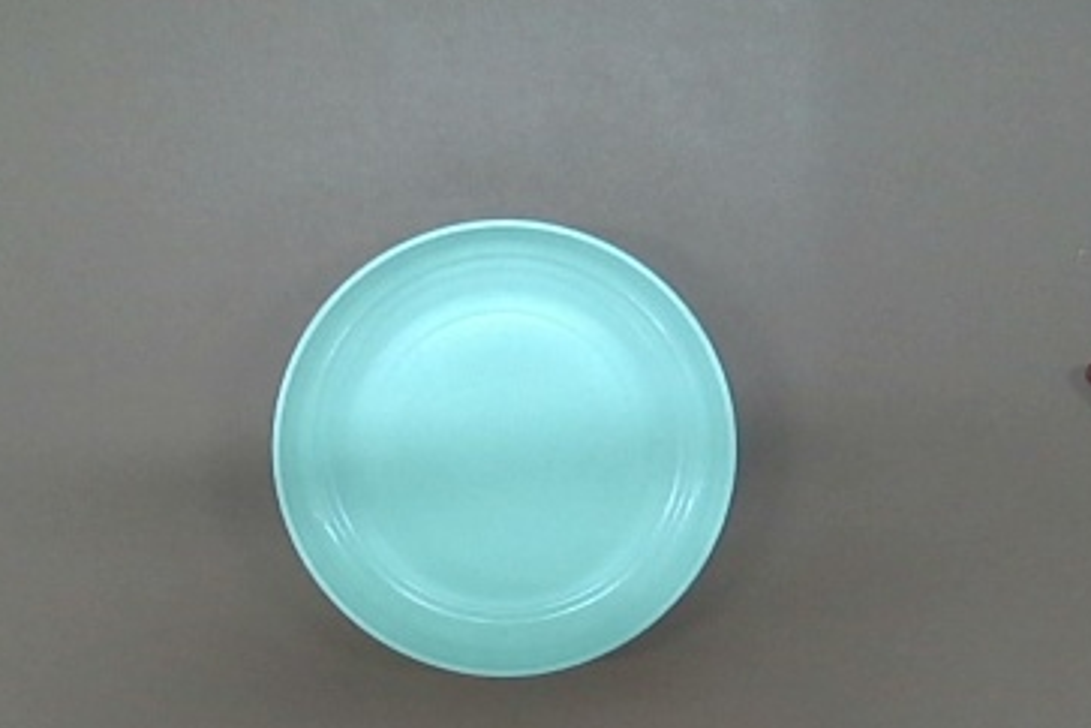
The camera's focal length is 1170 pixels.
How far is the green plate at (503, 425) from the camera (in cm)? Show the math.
Physical size ≈ 19.7 cm
Opposite edges: (275, 449), (734, 449)
Apparent size = 734 − 275 = 459 px
Depth = focal length × physical size ÷ apparent size = 1170 × 19.7 ÷ 459 = 50.2 cm
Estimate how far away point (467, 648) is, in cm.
52.0
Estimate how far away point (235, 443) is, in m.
0.53
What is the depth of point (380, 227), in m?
0.50
